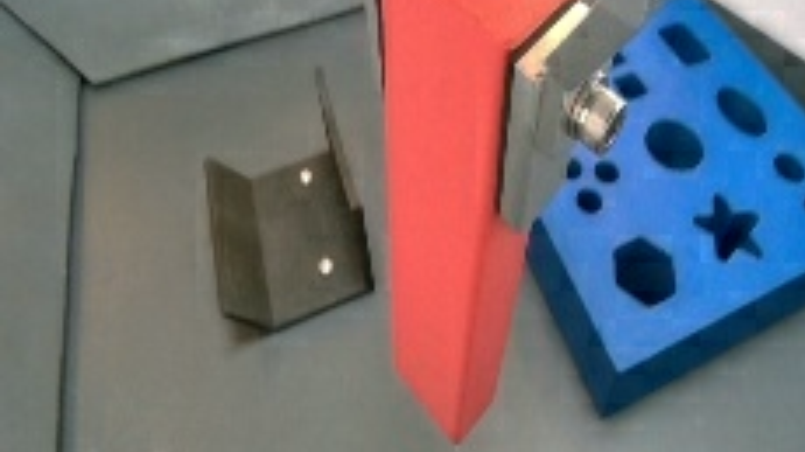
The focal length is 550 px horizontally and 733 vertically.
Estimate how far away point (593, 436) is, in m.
0.359
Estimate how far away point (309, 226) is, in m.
0.441
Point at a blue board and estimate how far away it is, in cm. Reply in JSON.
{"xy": [719, 208], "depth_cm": 39.2}
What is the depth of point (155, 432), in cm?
36.9
